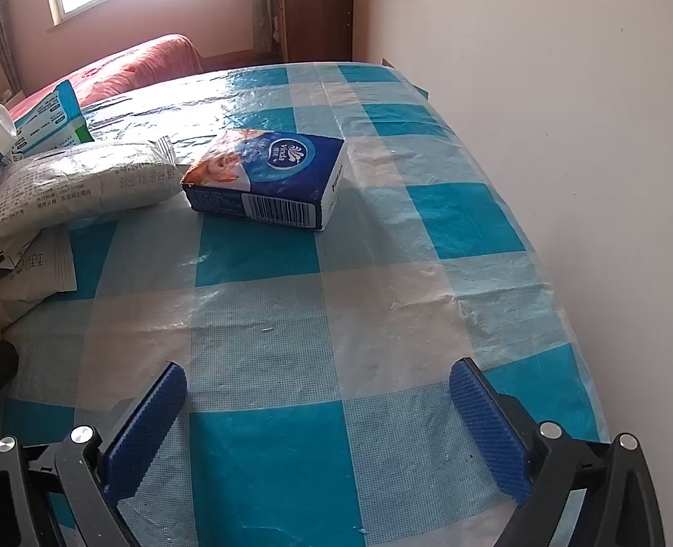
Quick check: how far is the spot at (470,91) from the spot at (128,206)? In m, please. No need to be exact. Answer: Around 0.63 metres
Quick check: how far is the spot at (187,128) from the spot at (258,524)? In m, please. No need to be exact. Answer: Around 0.26 metres
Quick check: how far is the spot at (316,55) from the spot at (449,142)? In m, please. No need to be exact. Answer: Around 1.40 metres
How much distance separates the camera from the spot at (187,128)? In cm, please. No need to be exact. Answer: Around 21 centimetres
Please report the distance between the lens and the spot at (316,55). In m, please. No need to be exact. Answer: Around 1.25 metres
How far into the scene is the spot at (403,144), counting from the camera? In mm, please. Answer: Around 203 millimetres
